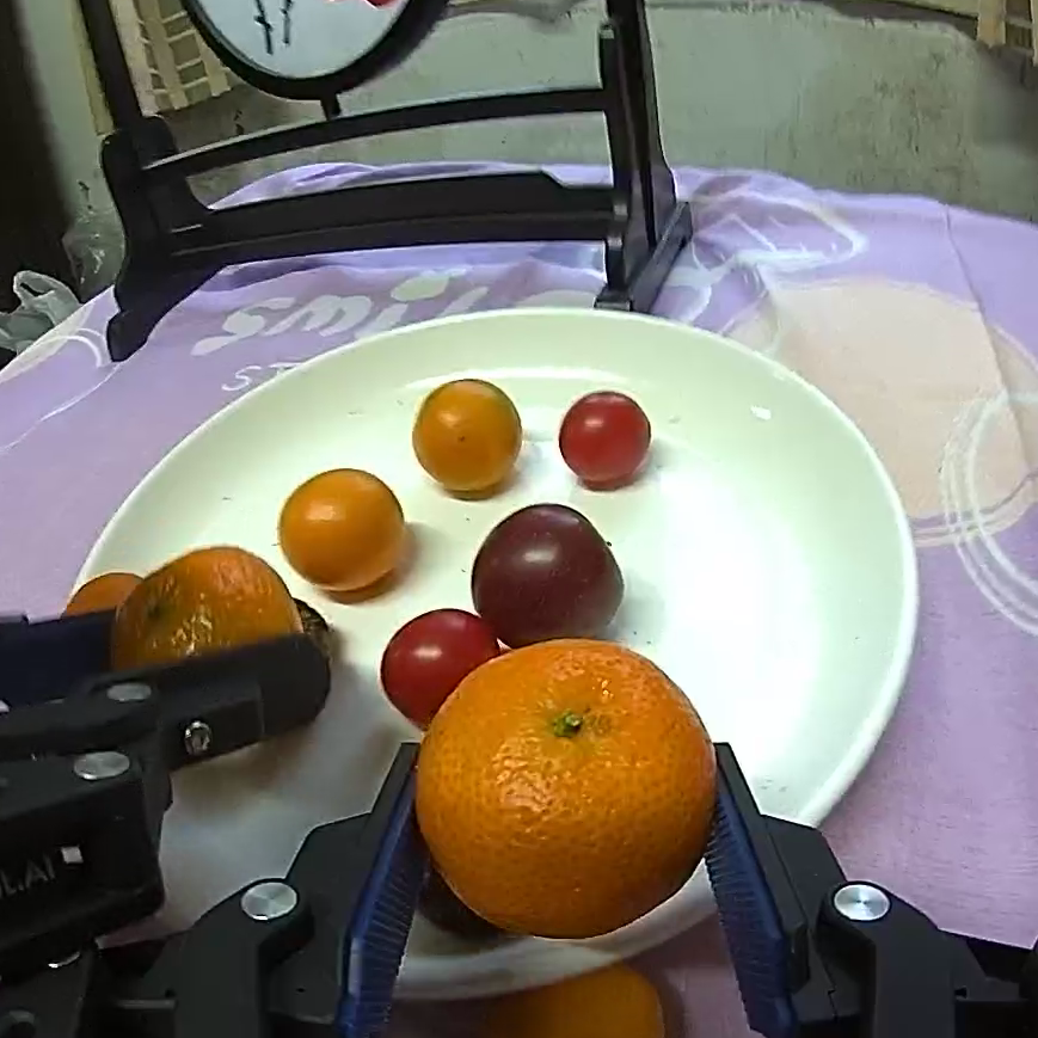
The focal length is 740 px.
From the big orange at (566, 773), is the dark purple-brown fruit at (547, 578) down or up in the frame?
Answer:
up
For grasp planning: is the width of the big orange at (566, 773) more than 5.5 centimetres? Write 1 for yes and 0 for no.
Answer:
0
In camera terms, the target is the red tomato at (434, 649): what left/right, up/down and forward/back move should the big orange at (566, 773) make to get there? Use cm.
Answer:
left by 3.3 centimetres, up by 0.7 centimetres, forward by 8.7 centimetres
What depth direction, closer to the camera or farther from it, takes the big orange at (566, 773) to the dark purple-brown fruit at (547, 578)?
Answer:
farther
